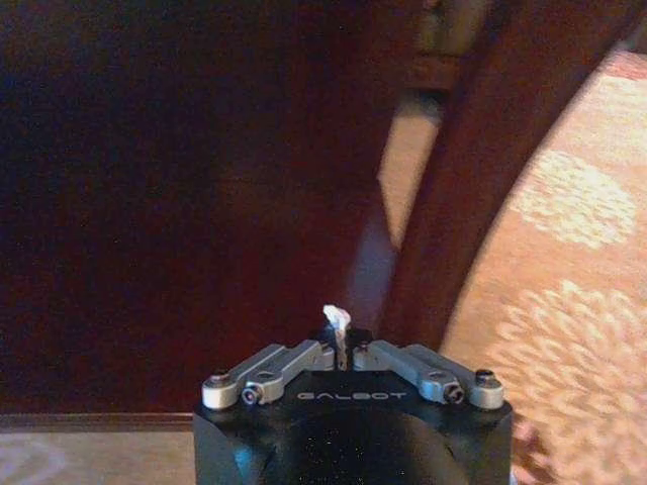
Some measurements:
[request] Determine the additional camera distance of pixel 432,69 over pixel 475,122.
[reply] About 76.0 centimetres.
[request] Depth to pixel 117,410, please.
[reply] About 48.6 centimetres.
[request] Estimate depth: pixel 372,286.
[reply] About 64.4 centimetres.
[request] Estimate the camera's range to pixel 229,346.
[reply] About 55.5 centimetres.
[request] How far away does pixel 584,44 sit from the point where this was shot?
[reply] About 21.3 centimetres.
[request] Can you tell how far pixel 166,416 is from the camera?
[reply] About 49.1 centimetres.
[request] Checking: how far is pixel 475,122 from pixel 166,416?
[reply] About 47.7 centimetres.
[request] Give the 3D distance separating pixel 117,410 and pixel 372,286.
[reply] About 39.6 centimetres.
